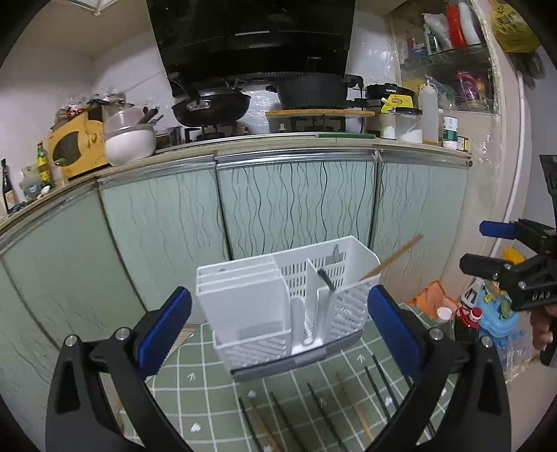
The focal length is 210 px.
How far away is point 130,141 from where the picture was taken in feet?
1.60

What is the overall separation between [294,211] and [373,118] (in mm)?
561

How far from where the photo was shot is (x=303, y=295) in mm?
347

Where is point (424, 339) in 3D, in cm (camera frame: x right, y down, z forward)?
(5.7, 4.2, 6.1)

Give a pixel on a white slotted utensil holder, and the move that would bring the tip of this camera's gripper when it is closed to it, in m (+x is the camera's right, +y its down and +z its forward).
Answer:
(289, 303), offset (0.014, 0.052, 0.114)

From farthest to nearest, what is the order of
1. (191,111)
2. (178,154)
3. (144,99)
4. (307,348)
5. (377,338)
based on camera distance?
(144,99) → (191,111) → (178,154) → (377,338) → (307,348)

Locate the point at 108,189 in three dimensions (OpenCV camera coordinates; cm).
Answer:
(-56.4, -13.6, 53.8)

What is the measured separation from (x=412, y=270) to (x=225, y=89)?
98.2 centimetres

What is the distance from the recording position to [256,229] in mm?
625

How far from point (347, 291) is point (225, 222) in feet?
1.45

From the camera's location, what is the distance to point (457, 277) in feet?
2.12

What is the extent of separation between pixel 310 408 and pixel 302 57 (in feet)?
3.97

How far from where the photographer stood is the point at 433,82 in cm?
63.4

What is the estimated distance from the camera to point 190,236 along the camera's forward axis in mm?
626

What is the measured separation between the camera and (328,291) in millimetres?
253

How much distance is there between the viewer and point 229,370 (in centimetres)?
26.6

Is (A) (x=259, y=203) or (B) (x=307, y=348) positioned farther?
(A) (x=259, y=203)

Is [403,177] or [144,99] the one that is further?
[144,99]
